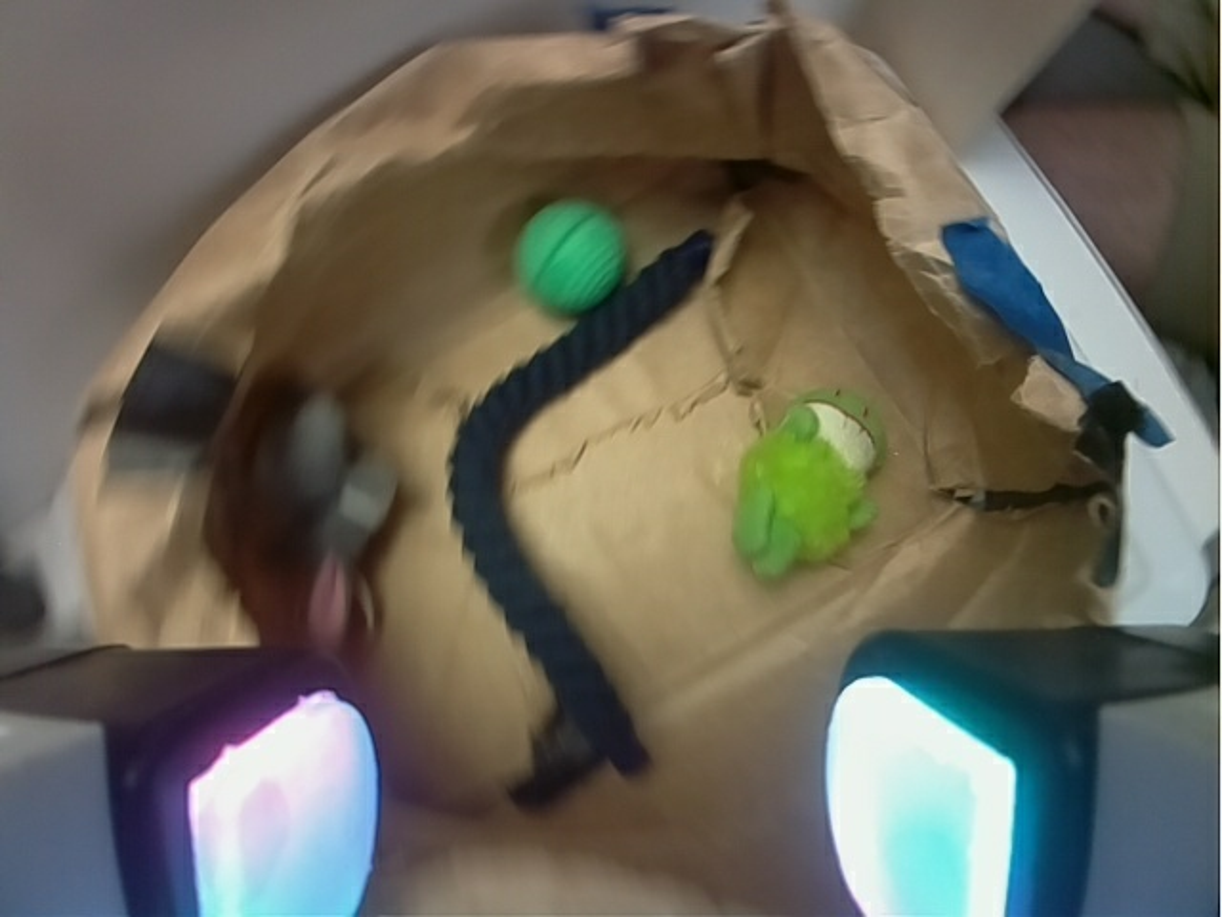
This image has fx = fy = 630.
If you stood behind the camera looking the way it points, which hand would be on the side of the crumpled brown paper bowl at pixel (x=382, y=249): left or right?
Left

If the picture were mirrored top-to-bottom, would the round teal textured ball then sit nearer the bottom edge than the green animal?
Yes

If y coordinates were measured upward from the bottom edge of the photo, which of the round teal textured ball or the green animal would have the smaller y?
The green animal

Sweeping sideways from the photo's centre, which direction gets you to the green animal before you hit the edge, right or left?
Right

If the crumpled brown paper bowl at pixel (x=382, y=249) were pushed sideways toward the image's nearest edge, would it go right or left?
Left

If the column index for the round teal textured ball were accidentally copied from the green animal, would it be too small or too large, with columns numbered left to right?
Too large

